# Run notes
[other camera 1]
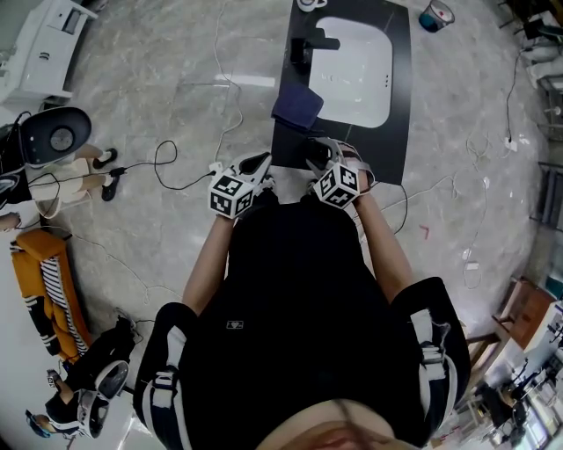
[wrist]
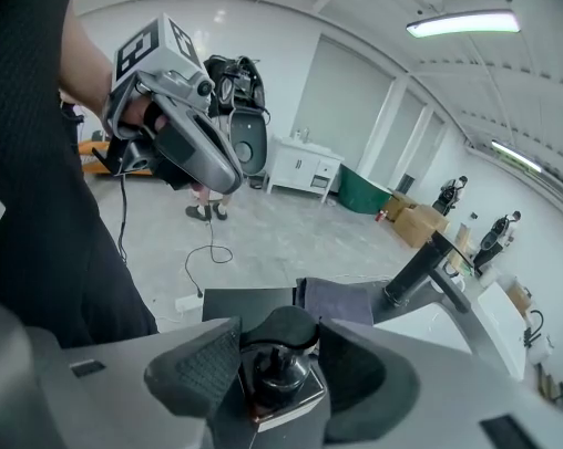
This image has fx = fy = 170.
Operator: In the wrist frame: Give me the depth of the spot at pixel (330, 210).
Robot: 2.6 m
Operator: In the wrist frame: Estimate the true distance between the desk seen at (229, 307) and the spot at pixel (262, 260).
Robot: 1.1 m
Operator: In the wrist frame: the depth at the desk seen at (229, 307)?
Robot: 0.2 m
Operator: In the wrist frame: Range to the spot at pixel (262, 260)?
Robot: 1.3 m
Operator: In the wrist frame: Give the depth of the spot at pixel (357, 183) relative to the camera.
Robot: 2.6 m
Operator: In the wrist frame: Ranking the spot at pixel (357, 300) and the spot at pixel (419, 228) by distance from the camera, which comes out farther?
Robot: the spot at pixel (419, 228)
